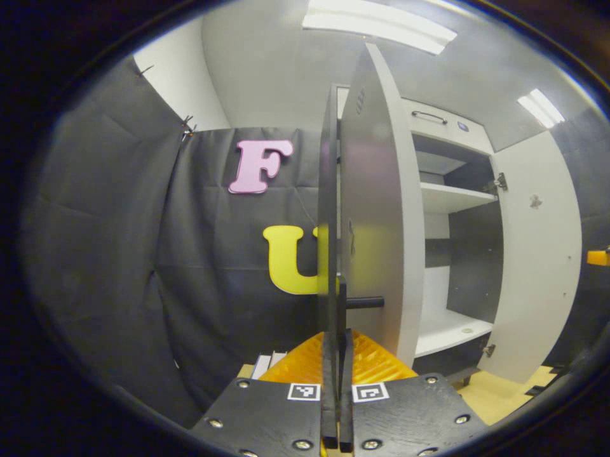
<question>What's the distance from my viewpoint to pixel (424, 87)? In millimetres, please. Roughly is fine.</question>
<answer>758 millimetres.</answer>
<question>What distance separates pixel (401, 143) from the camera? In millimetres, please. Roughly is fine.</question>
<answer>110 millimetres.</answer>
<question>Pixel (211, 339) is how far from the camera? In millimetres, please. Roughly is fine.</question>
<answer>538 millimetres.</answer>
